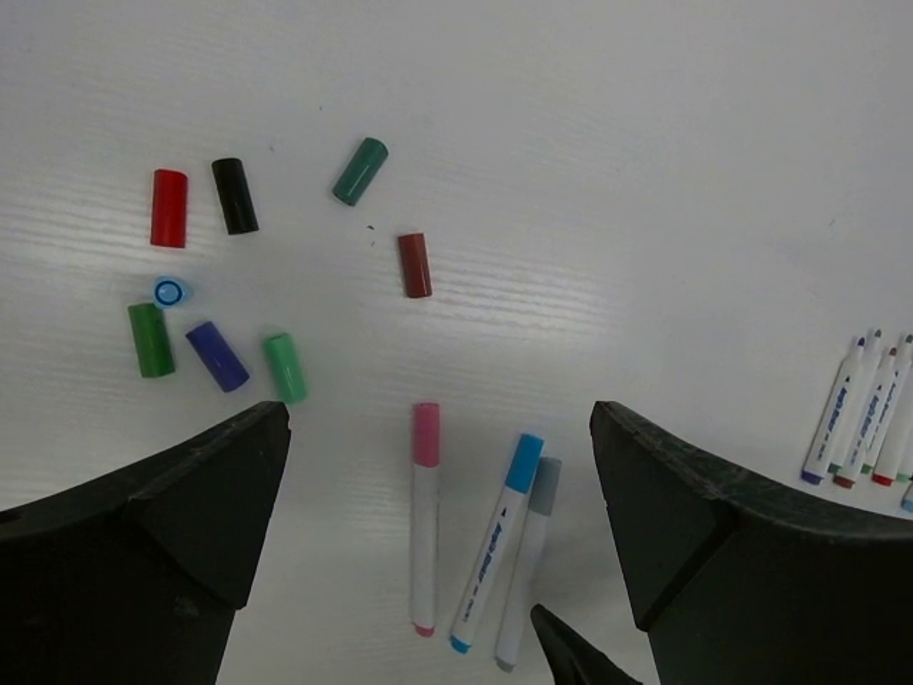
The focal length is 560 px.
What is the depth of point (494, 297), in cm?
28.8
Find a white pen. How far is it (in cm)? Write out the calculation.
Position in the image: (528, 453)
Edge pixels: (457, 650), (534, 437)
Size in pixels = sqrt((534 - 457)**2 + (650 - 437)**2) = 226 px
Physical size ~ 12.2 cm
Depth = focal length * physical size / size in pixels = 560 * 12.2 / 226 = 30.2 cm
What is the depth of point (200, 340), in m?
0.233
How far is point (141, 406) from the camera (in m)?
0.233
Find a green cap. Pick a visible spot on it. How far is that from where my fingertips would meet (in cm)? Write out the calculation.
Where the fingertips would meet: pixel (438, 411), depth ~ 14.9 cm
Green cap: pixel (147, 321), depth ~ 22.3 cm
Ahead = object depth - fingertip depth = 22.3 - 14.9 = 7.4 cm
Right of the fingertips ~ -12.0 cm
Down from the fingertips ~ -2.8 cm
Total distance = sqrt(ahead**2 + right**2 + down**2) = sqrt(7.4**2 + (-12.0)**2 + (-2.8)**2) = 14.4 cm
